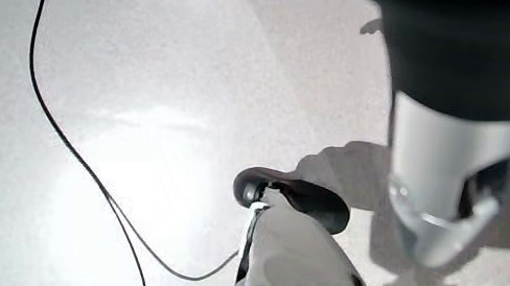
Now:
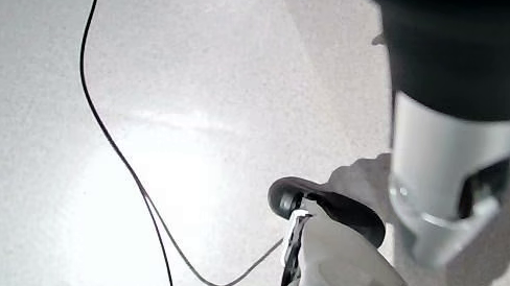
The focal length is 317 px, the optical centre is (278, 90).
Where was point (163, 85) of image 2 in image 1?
[120, 81]
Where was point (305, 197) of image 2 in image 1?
[269, 187]
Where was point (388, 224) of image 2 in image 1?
[354, 209]
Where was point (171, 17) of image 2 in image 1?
[127, 11]
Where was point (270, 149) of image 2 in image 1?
[234, 141]
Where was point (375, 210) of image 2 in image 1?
[341, 195]
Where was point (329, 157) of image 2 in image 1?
[294, 145]
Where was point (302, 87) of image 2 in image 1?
[265, 77]
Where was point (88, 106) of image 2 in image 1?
[40, 107]
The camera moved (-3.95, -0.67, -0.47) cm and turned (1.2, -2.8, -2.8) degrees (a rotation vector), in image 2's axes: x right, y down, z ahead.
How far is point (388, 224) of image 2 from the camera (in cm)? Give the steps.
Same point in image 1: (354, 209)
Lens distortion: small
With the camera's turn undone = (354, 209) rotated by (-1.2, 2.8, 2.8) degrees = (365, 222)
Parallax in x = 365 − 388 = -23 px
Pixels from centre = 365 − 278 = 87 px
Depth = (focal length × move right − pixels from centre × move ahead) / parallax = (317 × (-3.95) − 87 × (-0.47)) / (-23) = (-1252.15 − (-40.89)) / (-23) = -1211.26 / (-23) = 52.7 cm
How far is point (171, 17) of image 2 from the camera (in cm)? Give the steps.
Same point in image 1: (127, 11)
Lens distortion: small
With the camera's turn undone = (127, 11) rotated by (-1.2, 2.8, 2.8) degrees = (150, 13)
Parallax in x = 150 − 171 = -21 px
Pixels from centre = 150 − 278 = -128 px
Depth = (focal length × move right − pixels from centre × move ahead) / parallax = (317 × (-3.95) − (-128) × (-0.47)) / (-21) = (-1252.15 − 60.16) / (-21) = -1312.31 / (-21) = 62.5 cm
